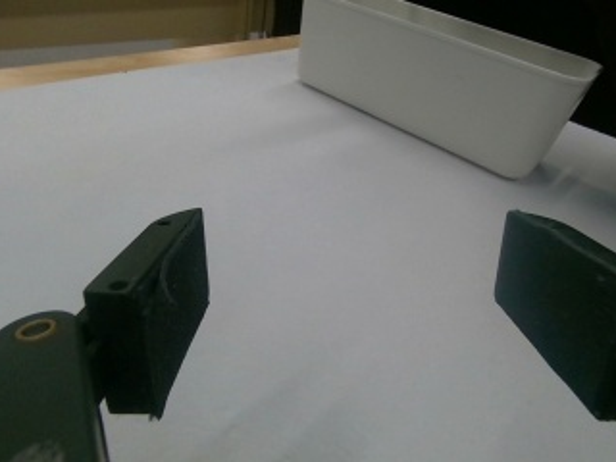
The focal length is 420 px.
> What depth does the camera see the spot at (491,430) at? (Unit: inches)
7.1 inches
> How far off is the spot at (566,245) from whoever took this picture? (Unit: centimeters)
8.2 centimeters
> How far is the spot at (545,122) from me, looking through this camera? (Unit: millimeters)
326 millimeters
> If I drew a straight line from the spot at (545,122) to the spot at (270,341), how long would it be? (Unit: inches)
11.0 inches
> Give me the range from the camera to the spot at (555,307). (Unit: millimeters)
85 millimeters
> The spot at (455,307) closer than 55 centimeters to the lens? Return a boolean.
true
